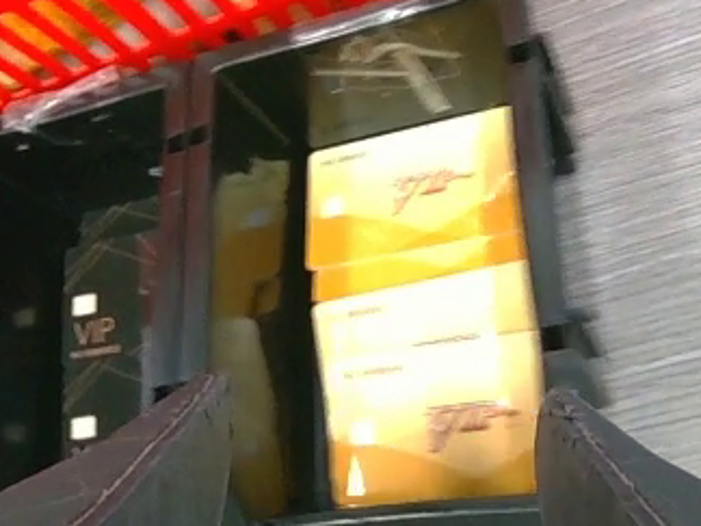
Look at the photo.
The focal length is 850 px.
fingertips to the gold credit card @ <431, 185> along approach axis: 16 cm
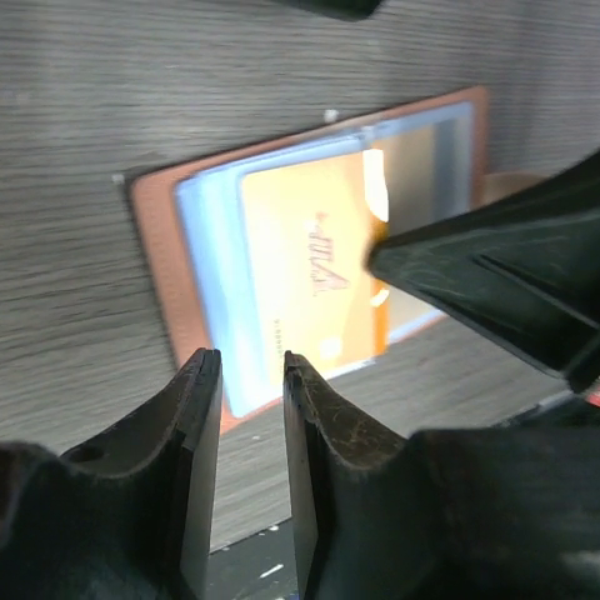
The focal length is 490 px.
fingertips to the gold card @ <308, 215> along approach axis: 5 cm
